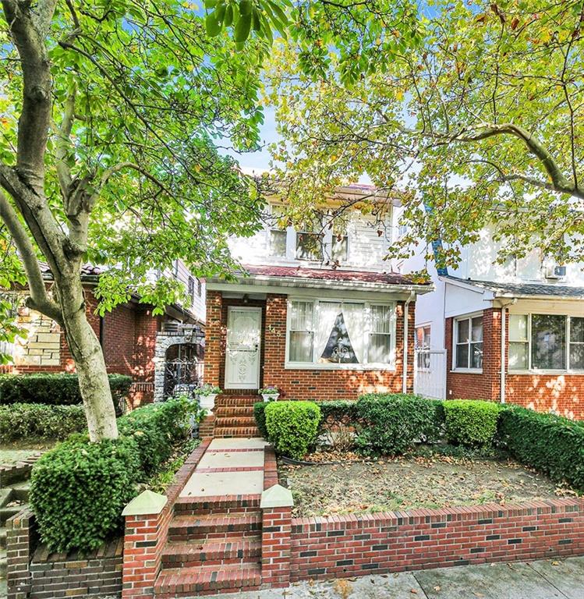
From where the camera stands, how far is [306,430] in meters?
5.94

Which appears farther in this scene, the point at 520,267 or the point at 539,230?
the point at 520,267

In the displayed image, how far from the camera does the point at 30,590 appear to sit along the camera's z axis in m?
3.26

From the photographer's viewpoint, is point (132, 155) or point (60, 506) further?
point (132, 155)

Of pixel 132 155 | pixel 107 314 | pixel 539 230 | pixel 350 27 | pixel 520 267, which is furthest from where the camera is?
pixel 520 267

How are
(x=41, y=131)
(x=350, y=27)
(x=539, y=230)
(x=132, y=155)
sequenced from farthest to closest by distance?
(x=539, y=230) > (x=132, y=155) > (x=350, y=27) > (x=41, y=131)

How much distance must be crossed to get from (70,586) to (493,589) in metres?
4.26

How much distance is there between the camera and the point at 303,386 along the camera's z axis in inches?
334

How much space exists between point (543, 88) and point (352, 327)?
5999 mm

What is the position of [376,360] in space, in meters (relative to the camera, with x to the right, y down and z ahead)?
(2.28, 1.64, 9.06)

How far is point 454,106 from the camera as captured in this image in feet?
18.6

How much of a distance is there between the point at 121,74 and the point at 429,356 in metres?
12.1

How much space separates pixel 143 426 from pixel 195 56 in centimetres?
496

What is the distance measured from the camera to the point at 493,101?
5.20 meters

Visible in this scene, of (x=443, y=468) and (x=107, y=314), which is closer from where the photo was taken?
(x=443, y=468)

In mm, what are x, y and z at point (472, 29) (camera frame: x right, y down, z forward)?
(2702, -4035, 5039)

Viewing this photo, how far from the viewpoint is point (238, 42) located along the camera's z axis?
215cm

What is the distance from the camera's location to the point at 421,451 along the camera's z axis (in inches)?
251

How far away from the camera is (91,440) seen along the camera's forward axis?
3.96m

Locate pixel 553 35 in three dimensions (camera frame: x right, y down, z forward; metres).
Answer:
(3.65, -3.69, 4.71)

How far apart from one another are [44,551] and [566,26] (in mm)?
8690

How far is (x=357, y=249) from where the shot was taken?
10.3 m

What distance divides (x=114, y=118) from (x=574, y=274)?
45.4 feet
